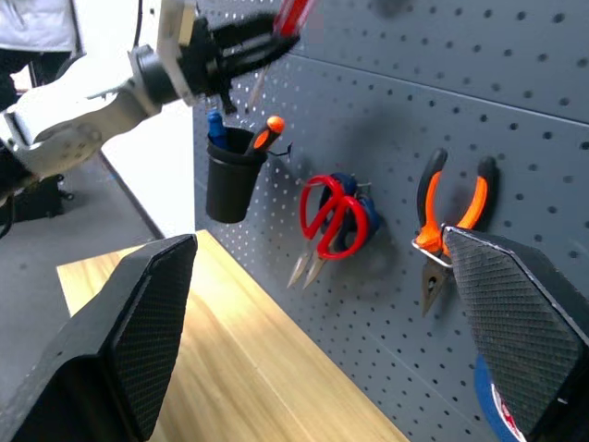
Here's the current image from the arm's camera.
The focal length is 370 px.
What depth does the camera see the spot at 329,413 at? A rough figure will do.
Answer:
Around 45cm.
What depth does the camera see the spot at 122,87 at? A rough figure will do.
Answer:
Around 29cm.
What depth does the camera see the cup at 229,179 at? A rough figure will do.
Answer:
Around 45cm.
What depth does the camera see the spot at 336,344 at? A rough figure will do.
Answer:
Around 52cm.
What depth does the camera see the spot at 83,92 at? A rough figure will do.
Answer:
Around 29cm.
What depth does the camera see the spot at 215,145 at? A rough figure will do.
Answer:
Around 44cm.
